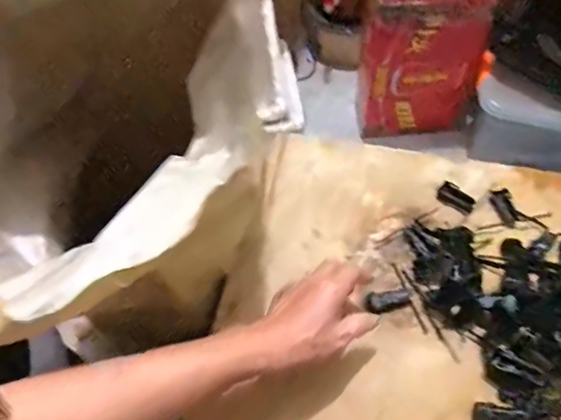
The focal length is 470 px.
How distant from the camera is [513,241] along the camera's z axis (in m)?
0.535

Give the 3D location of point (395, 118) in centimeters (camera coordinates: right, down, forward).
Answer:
(24.2, -19.3, 99.8)

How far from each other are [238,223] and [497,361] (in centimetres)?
29.1

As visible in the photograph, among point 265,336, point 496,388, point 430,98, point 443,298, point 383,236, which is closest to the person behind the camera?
point 265,336

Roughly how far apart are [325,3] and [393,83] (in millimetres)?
274

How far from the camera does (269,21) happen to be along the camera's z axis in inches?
33.97

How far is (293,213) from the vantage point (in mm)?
577

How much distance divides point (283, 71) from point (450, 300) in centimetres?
56.7

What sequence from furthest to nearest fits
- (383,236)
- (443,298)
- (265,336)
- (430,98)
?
(430,98) → (383,236) → (443,298) → (265,336)

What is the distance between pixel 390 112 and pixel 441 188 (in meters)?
0.442

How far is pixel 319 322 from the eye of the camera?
1.347 feet

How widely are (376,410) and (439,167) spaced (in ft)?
1.006

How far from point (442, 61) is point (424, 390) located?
64.2 centimetres

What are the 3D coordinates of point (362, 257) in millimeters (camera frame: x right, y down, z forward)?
(95, 54, 543)

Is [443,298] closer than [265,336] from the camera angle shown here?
No

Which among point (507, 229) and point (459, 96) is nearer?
point (507, 229)

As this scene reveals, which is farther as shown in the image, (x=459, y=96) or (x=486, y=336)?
(x=459, y=96)

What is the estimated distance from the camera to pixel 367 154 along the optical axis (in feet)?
2.062

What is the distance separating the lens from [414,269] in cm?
52.9

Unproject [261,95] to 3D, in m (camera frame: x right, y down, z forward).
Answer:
(-0.035, -0.211, 0.870)

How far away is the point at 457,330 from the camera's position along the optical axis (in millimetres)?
492

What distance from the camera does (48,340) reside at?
51.9 centimetres

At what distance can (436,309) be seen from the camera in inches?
19.78
